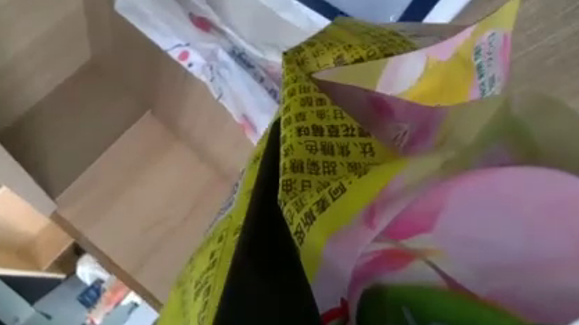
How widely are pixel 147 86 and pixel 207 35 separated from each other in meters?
0.345

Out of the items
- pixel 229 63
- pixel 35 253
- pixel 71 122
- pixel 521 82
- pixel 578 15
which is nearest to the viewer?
pixel 578 15

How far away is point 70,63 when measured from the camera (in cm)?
75.4

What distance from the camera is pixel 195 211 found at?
2.736 ft

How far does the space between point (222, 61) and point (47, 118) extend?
16.82 inches

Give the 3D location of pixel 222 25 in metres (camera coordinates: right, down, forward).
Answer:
(-0.070, -0.143, 0.465)

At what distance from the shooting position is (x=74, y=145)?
2.491 feet

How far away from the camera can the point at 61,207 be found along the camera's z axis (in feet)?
2.433

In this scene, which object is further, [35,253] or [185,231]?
[35,253]

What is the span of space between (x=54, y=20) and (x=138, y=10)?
30.7cm

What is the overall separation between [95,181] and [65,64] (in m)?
0.203

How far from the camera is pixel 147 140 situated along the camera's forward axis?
0.826 metres

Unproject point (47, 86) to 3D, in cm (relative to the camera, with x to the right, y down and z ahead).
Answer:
(-40.8, -12.8, 74.5)

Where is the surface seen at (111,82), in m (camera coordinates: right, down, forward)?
(-0.323, -0.146, 0.806)

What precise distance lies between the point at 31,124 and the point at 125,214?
0.217 metres

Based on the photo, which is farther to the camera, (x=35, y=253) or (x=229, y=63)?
(x=35, y=253)

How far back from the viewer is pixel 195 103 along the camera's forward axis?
2.311 ft

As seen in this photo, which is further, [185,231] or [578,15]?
[185,231]

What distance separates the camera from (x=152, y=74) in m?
0.731

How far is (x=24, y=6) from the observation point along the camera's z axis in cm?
54.6

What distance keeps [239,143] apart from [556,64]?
48.3cm

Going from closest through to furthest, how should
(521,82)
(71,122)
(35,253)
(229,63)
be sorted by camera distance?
1. (521,82)
2. (229,63)
3. (71,122)
4. (35,253)

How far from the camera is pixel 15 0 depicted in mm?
526
